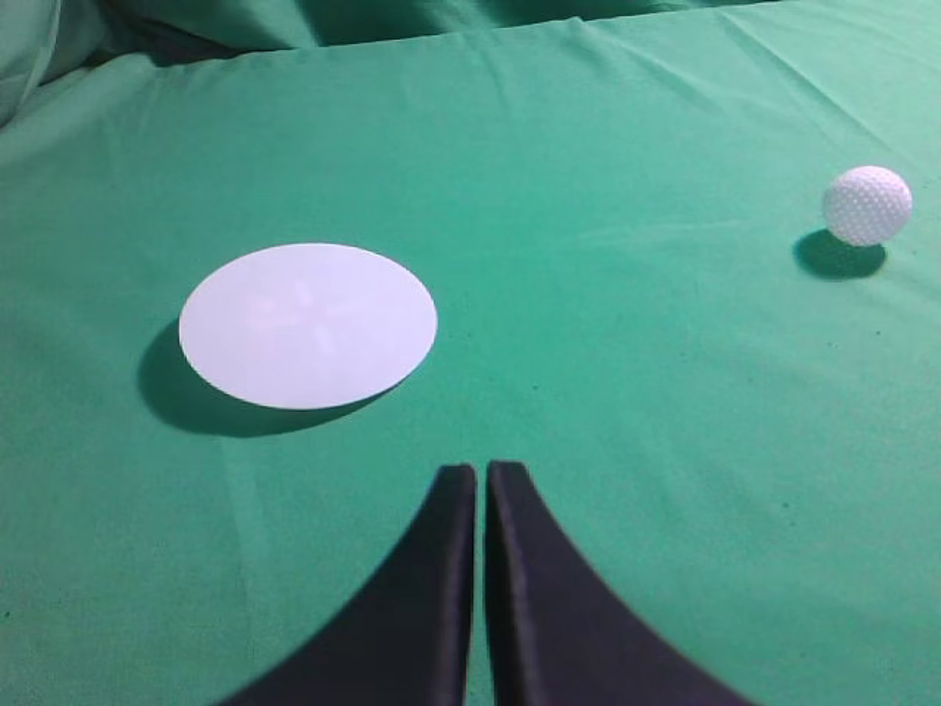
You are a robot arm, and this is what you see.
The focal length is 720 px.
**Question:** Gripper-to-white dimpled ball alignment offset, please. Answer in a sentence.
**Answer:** To point right at the white dimpled ball, I need to shift 19 cm to the right and 0 cm up.

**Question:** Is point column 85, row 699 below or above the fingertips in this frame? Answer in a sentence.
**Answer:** Point column 85, row 699 appears below the fingertips in the frame.

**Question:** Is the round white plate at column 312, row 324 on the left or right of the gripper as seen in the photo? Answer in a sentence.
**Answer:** Measured against the claw, the round white plate lies left.

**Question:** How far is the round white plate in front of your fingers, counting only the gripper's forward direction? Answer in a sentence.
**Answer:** The round white plate lies ahead of the gripper tips, along the gripper axis, by 22 cm.

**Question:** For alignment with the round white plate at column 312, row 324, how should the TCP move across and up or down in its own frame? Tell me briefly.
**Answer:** Go 8 cm to the left and 5 cm down.

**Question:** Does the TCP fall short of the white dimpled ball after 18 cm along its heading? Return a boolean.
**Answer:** True

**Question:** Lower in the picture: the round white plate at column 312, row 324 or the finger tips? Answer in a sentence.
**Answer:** In the picture, the finger tips appear lower than the round white plate at column 312, row 324.

